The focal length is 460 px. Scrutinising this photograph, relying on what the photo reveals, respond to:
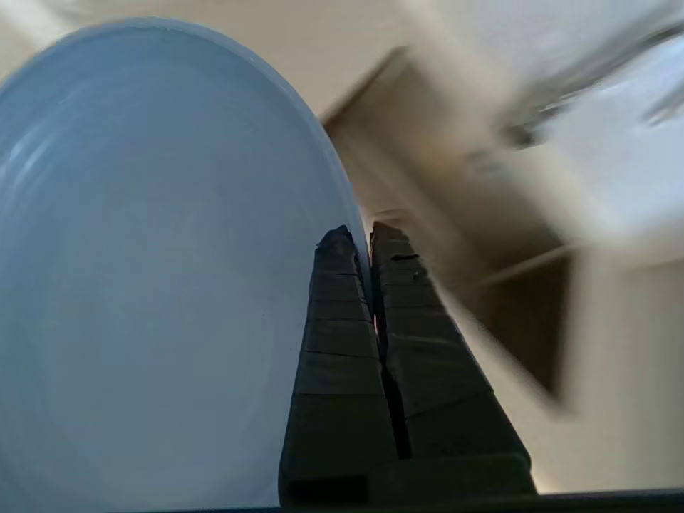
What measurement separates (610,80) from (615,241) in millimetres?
339

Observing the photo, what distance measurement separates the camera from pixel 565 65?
782 millimetres

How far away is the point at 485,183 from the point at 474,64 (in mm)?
216

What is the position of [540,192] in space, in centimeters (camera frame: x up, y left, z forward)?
(11.9, -36.5, 86.2)

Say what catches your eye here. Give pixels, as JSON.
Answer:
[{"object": "pale-blue plate", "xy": [116, 271]}]

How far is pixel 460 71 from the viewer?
0.843 m

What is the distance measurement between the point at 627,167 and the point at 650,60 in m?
0.196

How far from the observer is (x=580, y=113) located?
2.704ft

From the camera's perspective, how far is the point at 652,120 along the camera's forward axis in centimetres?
78.1

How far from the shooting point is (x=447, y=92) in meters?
0.813

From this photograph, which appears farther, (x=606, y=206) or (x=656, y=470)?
(x=606, y=206)

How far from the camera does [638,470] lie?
66.7 cm

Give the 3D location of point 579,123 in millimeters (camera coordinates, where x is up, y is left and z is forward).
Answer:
(237, -423, 836)

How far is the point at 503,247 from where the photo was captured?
0.965 m

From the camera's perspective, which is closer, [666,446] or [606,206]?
[666,446]

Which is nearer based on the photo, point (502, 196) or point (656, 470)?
point (656, 470)

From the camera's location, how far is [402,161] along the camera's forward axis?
37.10 inches

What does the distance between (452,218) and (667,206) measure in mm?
390
